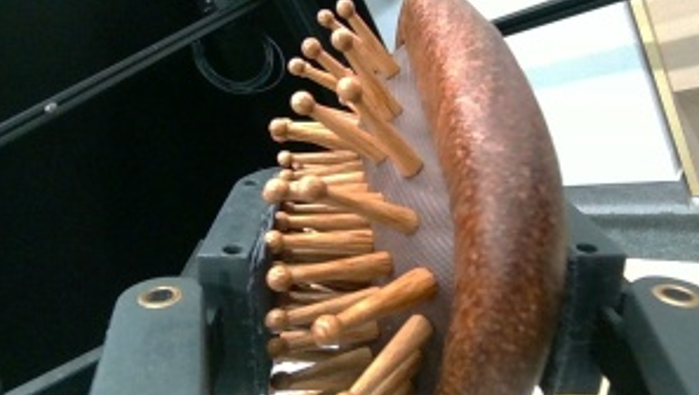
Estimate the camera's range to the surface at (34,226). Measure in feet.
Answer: 3.6 feet
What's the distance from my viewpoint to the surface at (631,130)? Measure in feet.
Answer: 4.5 feet
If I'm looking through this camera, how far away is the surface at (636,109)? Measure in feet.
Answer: 4.3 feet
